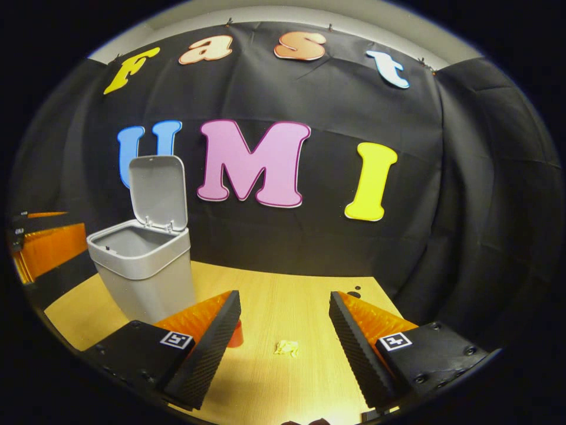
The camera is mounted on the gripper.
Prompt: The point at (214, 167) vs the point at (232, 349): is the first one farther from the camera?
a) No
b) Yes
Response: b

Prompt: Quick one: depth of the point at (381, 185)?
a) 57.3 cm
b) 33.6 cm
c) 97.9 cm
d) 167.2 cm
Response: a

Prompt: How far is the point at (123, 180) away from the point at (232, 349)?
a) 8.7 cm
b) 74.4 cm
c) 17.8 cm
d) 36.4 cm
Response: b

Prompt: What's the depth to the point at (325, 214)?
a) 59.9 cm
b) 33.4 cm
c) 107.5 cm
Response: a

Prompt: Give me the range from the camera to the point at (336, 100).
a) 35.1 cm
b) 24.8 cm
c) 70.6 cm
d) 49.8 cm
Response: d

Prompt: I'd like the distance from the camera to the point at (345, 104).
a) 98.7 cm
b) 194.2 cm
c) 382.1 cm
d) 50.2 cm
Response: d

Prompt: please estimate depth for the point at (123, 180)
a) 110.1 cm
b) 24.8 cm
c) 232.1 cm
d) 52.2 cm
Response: d

